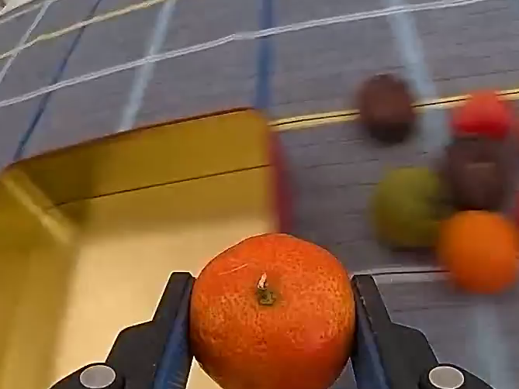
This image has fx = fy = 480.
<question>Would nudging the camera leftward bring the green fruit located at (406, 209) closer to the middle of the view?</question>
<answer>No</answer>
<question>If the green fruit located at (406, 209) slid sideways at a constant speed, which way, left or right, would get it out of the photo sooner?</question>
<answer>Right</answer>
